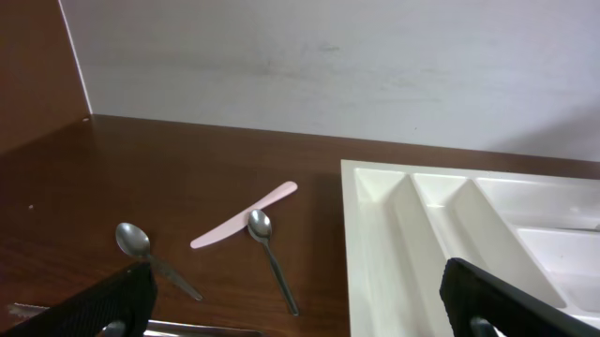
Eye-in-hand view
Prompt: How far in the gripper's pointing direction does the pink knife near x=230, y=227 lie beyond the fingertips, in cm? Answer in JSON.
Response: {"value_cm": 22.5}

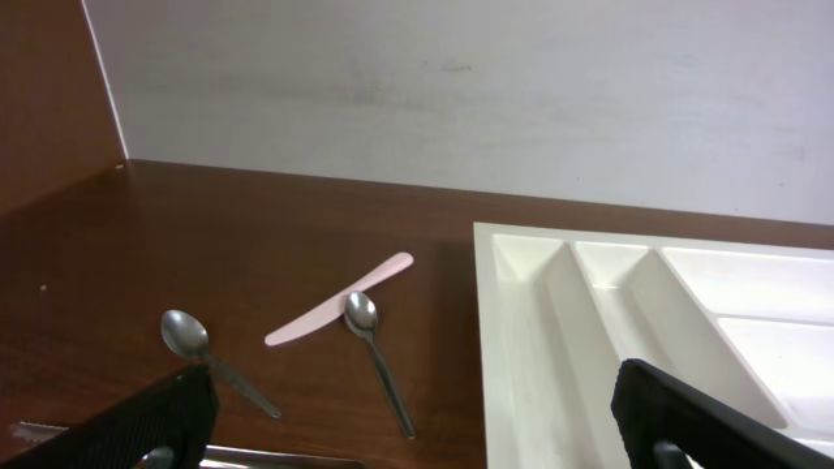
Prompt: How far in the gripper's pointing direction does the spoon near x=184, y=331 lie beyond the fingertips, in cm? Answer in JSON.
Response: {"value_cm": 18.4}

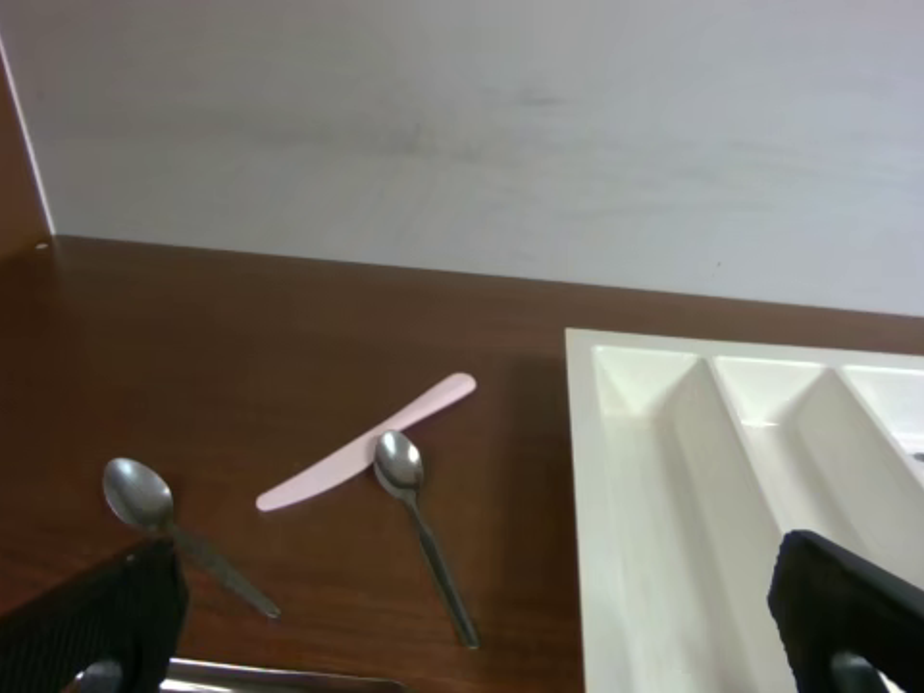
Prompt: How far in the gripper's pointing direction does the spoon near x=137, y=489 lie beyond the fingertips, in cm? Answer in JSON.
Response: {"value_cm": 18.4}

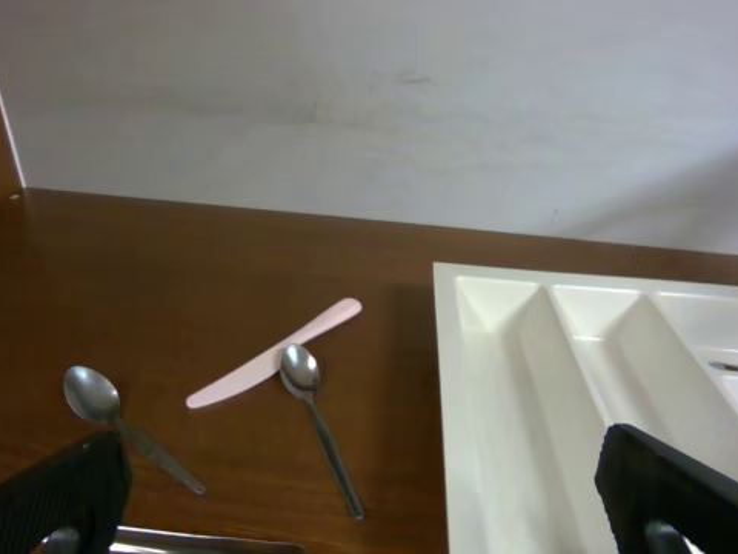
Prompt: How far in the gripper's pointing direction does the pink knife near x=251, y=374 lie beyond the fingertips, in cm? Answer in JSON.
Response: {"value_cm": 22.5}

